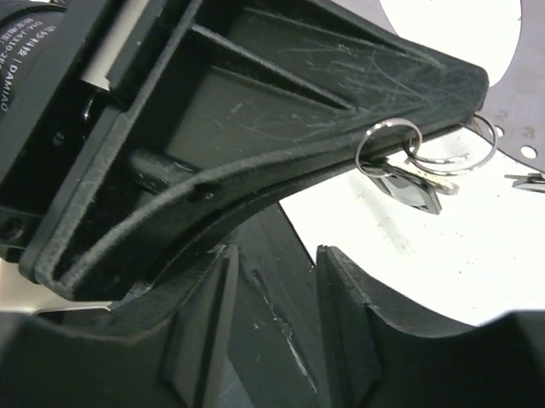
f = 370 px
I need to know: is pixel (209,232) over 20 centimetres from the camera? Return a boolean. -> false
